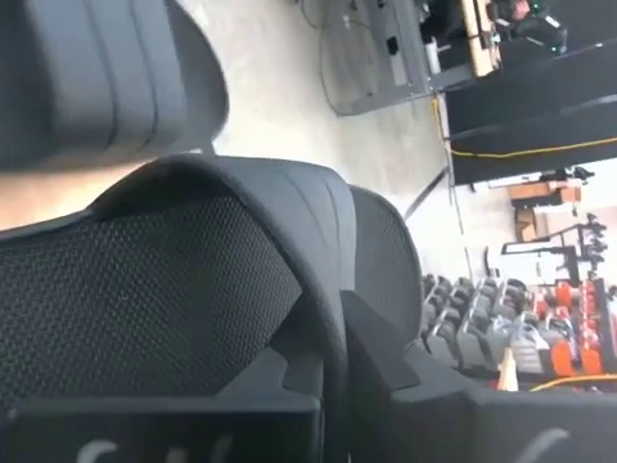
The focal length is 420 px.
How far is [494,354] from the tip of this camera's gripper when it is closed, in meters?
2.62

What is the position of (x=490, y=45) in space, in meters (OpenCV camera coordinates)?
(0.939, -0.961, 2.188)

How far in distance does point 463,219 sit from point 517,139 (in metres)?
0.95

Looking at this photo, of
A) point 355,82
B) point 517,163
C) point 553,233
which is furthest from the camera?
point 553,233

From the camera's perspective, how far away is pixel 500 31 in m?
2.50

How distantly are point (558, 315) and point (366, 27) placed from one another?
2.27 m

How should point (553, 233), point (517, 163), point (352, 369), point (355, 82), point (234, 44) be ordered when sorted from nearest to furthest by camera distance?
point (352, 369), point (234, 44), point (355, 82), point (517, 163), point (553, 233)

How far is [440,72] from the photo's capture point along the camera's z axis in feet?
7.41

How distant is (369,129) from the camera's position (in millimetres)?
2879

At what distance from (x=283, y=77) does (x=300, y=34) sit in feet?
1.16

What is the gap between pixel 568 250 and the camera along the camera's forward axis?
4.68m

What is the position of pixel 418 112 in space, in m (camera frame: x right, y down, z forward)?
(0.977, -1.061, 3.766)

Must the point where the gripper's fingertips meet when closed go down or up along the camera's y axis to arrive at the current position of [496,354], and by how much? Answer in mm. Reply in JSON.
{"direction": "down", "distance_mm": 679}

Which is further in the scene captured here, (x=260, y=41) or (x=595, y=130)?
(x=595, y=130)

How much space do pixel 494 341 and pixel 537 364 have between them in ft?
0.78

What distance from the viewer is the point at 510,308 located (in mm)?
2673

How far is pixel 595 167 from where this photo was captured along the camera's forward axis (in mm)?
4023

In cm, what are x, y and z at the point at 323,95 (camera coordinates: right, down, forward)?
(8.2, -78.0, 240.7)

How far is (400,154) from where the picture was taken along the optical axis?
10.844ft

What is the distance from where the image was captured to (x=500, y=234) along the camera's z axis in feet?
17.76

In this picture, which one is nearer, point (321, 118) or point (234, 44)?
point (234, 44)

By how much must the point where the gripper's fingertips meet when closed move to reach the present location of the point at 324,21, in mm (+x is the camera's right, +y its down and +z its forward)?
(89, -1284, 2401)

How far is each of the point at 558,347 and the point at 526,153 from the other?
2.32 meters

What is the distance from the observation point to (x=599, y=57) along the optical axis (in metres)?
3.46

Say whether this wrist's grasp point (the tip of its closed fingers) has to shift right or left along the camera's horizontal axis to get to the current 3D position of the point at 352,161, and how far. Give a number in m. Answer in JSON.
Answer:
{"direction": "right", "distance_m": 0.269}

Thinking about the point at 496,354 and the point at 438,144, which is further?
the point at 438,144

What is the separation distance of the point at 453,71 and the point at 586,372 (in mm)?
1702
